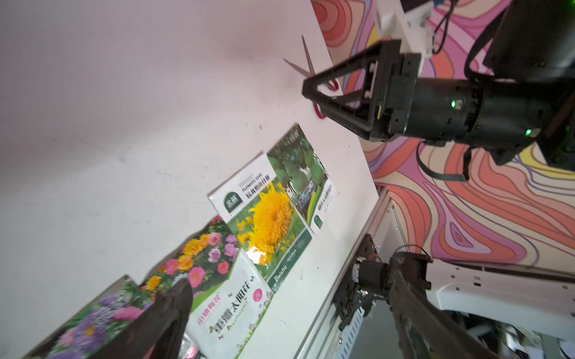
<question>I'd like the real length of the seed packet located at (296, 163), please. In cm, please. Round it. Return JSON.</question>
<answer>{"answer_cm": 18}</answer>
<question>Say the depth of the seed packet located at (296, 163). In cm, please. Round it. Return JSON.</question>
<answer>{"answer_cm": 38}</answer>
